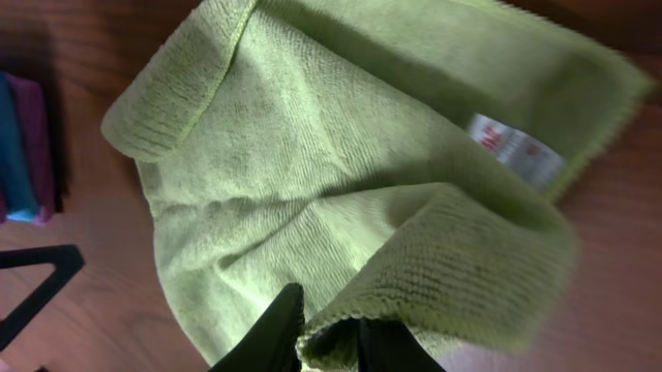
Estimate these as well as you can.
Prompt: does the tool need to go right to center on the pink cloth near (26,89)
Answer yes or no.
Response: no

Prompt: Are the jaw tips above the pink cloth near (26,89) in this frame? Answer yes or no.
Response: No.

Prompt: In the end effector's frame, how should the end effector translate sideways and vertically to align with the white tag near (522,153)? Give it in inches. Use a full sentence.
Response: To line the gripper up with the white tag near (522,153) in its own frame, it should move 2.9 inches right and 1.2 inches up.

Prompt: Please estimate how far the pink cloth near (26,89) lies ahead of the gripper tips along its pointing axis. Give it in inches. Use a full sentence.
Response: Counting only the direction the gripper points, the pink cloth near (26,89) is ahead of the jaw tips by 8.5 inches.

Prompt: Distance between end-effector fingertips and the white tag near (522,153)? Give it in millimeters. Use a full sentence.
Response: The gap between the jaw tips and the white tag near (522,153) is about 92 millimeters.

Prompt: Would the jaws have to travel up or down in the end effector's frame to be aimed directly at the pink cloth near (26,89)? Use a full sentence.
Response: In the end effector's frame, the vertical direction toward the pink cloth near (26,89) is up.

